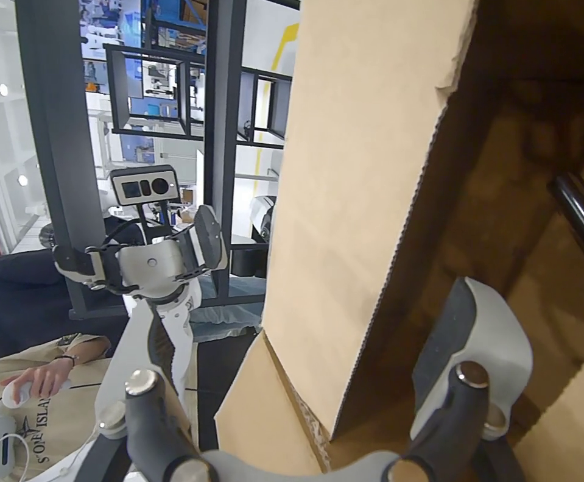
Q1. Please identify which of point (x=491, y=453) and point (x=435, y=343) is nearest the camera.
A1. point (x=491, y=453)

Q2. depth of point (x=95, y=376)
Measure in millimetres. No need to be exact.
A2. 785

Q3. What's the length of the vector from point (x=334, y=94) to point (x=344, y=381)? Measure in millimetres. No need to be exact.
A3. 143

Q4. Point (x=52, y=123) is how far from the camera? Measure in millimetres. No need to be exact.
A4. 560

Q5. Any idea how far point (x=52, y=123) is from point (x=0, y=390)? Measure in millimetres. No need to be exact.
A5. 679

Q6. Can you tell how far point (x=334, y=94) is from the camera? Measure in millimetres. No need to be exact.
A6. 140

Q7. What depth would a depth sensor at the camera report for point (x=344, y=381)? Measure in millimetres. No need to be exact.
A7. 146

